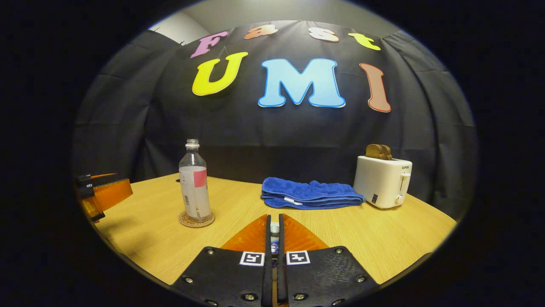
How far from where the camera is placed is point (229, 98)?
1.913ft

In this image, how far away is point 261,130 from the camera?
575mm

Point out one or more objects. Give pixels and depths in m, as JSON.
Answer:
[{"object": "white toaster", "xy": [382, 181], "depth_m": 0.294}, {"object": "lid knob", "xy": [274, 230], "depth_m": 0.109}, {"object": "folded blue towel", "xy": [309, 194], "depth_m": 0.414}, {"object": "round coaster", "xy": [197, 224], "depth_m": 0.227}]

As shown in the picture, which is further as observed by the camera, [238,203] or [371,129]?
[371,129]

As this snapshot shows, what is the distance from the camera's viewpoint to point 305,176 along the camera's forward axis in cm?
56.5

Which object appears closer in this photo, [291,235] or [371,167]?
[291,235]

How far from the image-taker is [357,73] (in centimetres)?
47.3

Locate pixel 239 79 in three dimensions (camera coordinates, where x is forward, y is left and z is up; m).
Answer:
(0.567, 0.167, 0.443)

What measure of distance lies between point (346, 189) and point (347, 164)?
14.2cm

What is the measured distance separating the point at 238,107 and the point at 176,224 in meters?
0.569

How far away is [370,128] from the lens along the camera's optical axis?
49.3cm

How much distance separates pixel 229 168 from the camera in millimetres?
627

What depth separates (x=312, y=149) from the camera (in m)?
0.548

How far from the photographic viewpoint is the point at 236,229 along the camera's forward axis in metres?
0.243

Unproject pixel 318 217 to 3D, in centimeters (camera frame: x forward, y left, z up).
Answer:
(30.7, -11.8, -17.6)

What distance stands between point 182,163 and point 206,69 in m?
0.731

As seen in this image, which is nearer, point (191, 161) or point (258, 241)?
point (258, 241)

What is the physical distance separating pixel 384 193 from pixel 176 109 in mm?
1048
